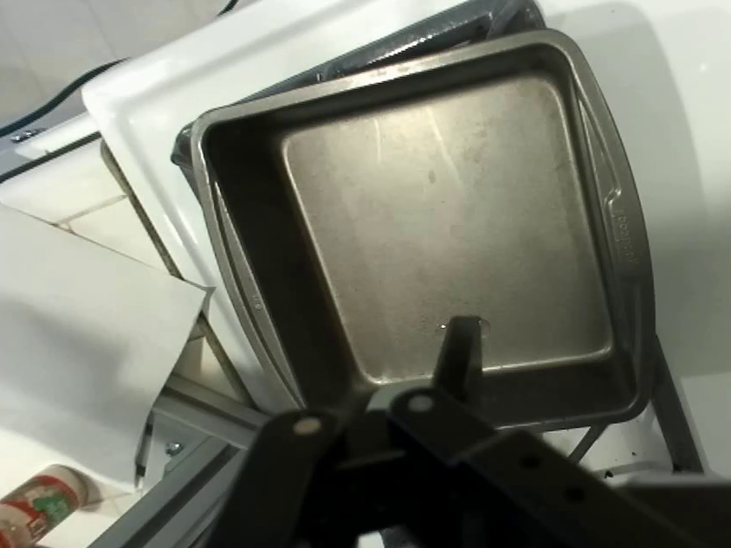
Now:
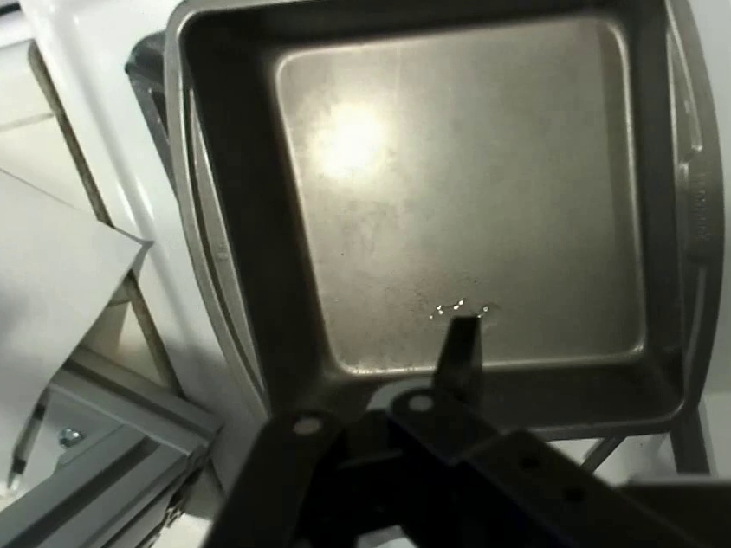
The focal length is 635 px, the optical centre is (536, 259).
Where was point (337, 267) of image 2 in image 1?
[354, 299]
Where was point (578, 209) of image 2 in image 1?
[541, 236]
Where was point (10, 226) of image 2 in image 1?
[107, 286]
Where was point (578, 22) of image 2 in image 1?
[519, 83]
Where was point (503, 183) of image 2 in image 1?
[477, 220]
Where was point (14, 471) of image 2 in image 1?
[138, 474]
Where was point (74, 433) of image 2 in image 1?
[176, 444]
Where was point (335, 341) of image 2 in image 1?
[360, 359]
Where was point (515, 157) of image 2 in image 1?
[483, 198]
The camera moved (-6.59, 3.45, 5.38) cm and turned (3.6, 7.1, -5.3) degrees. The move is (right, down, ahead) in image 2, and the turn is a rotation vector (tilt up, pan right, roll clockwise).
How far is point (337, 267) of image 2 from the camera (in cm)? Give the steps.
In image 1: (354, 299)
Lens distortion: small
With the camera's turn undone = (354, 299) rotated by (-3.6, -7.1, 5.3) degrees = (259, 320)
Parallax in x = 259 - 337 = -78 px
Pixels from centre = 259 - 536 = -277 px
Depth = (focal length · move right - pixels from centre · move ahead) / parallax = (635 · (-6.59) - (-277) · 5.38) / (-78) = (-4184.65 - (-1490.26)) / (-78) = -2694.39 / (-78) = 34.5 cm
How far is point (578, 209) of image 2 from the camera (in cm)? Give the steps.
In image 1: (541, 236)
Lens distortion: small
With the camera's turn undone = (541, 236) rotated by (-3.6, -7.1, 5.3) degrees = (462, 273)
Parallax in x = 462 - 578 = -116 px
Pixels from centre = 462 - 536 = -74 px
Depth = (focal length · move right - pixels from centre · move ahead) / parallax = (635 · (-6.59) - (-74) · 5.38) / (-116) = (-4184.65 - (-398.12)) / (-116) = -3786.53 / (-116) = 32.6 cm
